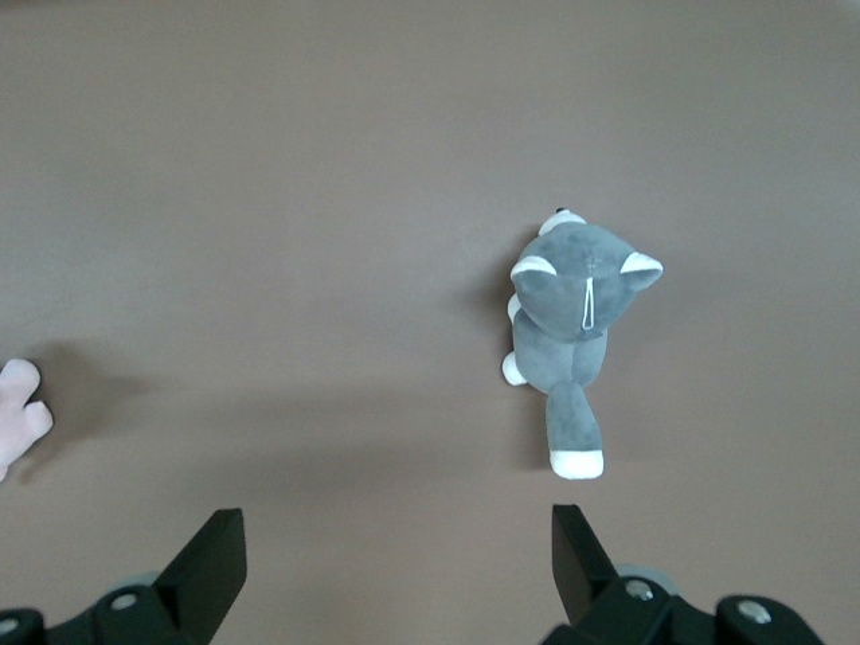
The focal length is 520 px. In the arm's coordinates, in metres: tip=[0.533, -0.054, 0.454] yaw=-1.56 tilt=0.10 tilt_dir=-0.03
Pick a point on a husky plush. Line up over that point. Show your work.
Husky plush: pixel (574, 329)
Going straight down, the gripper lands at: (419, 368)
Offset right in the picture: about 0.149 m
Offset up in the picture: about 0.046 m
Picture right, in the arm's axes = (cos(yaw), sin(yaw)) = (cos(-1.56), sin(-1.56)) = (0.011, -1.000)
Picture up, in the arm's axes = (-sin(yaw), cos(yaw)) = (1.000, 0.011)
Move = offset right * picture right + offset up * picture up = 0.149 * (0.011, -1.000) + 0.046 * (1.000, 0.011) = (0.048, -0.148) m
Goal = tip + move = (0.533, -0.054) + (0.048, -0.148) = (0.581, -0.202) m
Distance to move = sqrt(0.048^2 + (-0.148)^2) = 0.156 m
Lined up before the move (within 0.02 m)? 0.156 >= 0.02, so no
